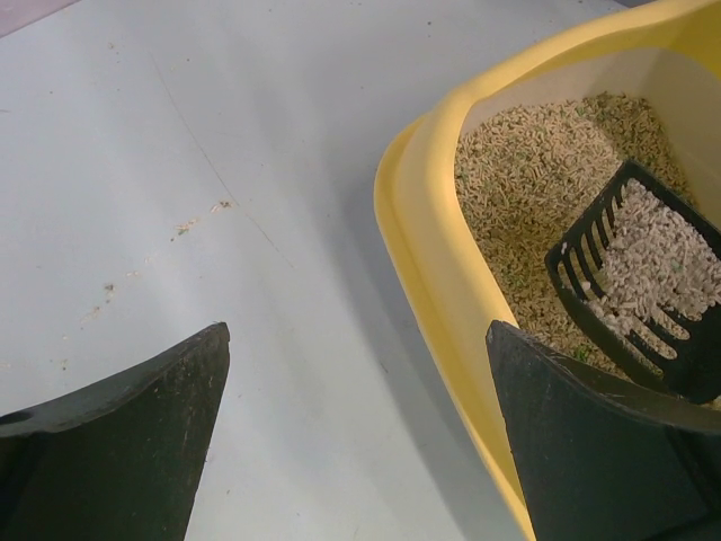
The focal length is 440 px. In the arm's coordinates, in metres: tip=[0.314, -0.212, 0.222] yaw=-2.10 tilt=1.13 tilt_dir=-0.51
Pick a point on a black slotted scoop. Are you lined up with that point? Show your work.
Black slotted scoop: pixel (692, 374)
Spot straight below the gripper: (369, 360)
Error right in the picture: about 0.170 m
Error up in the picture: about -0.016 m
Picture right, in the arm's axes = (cos(yaw), sin(yaw)) = (cos(-2.10), sin(-2.10)) = (-0.505, -0.863)
Picture up, in the arm's axes = (-sin(yaw), cos(yaw)) = (0.863, -0.505)
Move = error right * picture right + error up * picture up = 0.170 * (-0.505, -0.863) + (-0.016) * (0.863, -0.505) = (-0.100, -0.139) m
Target = tip + move = (0.314, -0.212) + (-0.100, -0.139) = (0.214, -0.351) m
Length of the move = sqrt((-0.100)^2 + (-0.139)^2) = 0.171 m
Lined up (within 0.02 m)? 0.171 >= 0.02, so no
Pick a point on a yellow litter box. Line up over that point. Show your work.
Yellow litter box: pixel (655, 51)
Spot straight below the gripper: (369, 360)
Error right in the picture: about 0.208 m
Error up in the picture: about 0.209 m
Picture right, in the arm's axes = (cos(yaw), sin(yaw)) = (cos(-2.10), sin(-2.10)) = (-0.505, -0.863)
Picture up, in the arm's axes = (-sin(yaw), cos(yaw)) = (0.863, -0.505)
Move = error right * picture right + error up * picture up = 0.208 * (-0.505, -0.863) + 0.209 * (0.863, -0.505) = (0.075, -0.285) m
Target = tip + move = (0.314, -0.212) + (0.075, -0.285) = (0.389, -0.497) m
Length of the move = sqrt(0.075^2 + (-0.285)^2) = 0.295 m
Lined up to begin with (within 0.02 m)? 0.295 >= 0.02, so no
